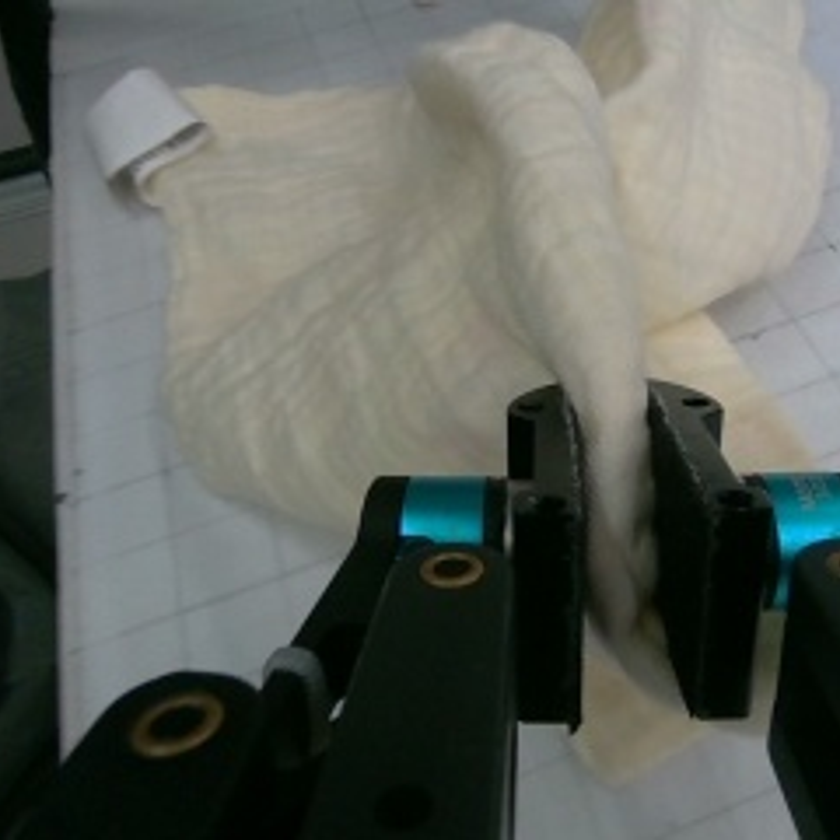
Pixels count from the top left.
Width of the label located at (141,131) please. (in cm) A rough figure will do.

My estimate is 3 centimetres.

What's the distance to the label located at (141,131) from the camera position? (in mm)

Roughly 236 millimetres.

